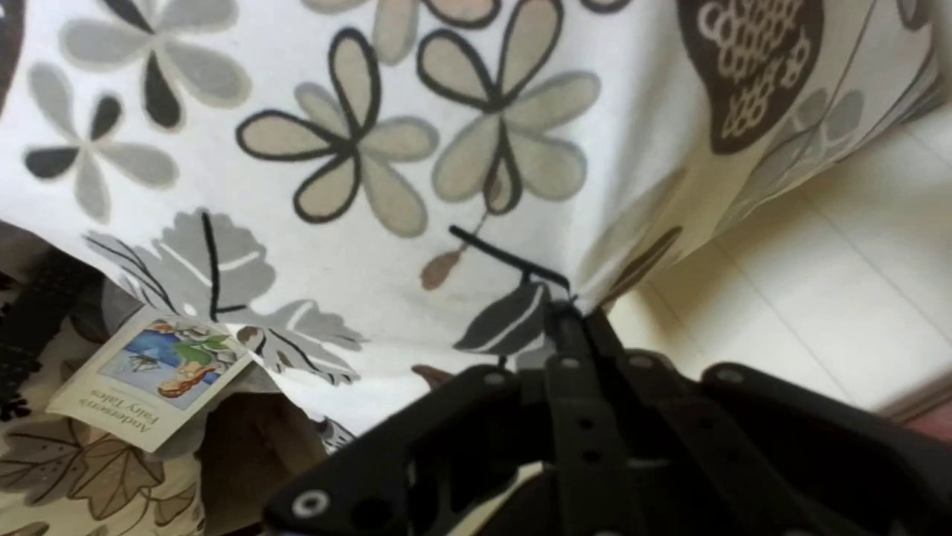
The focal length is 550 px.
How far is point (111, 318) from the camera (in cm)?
62.4
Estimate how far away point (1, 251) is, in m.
0.56
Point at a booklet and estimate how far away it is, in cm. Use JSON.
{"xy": [157, 373], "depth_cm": 62.2}
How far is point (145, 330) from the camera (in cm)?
59.4
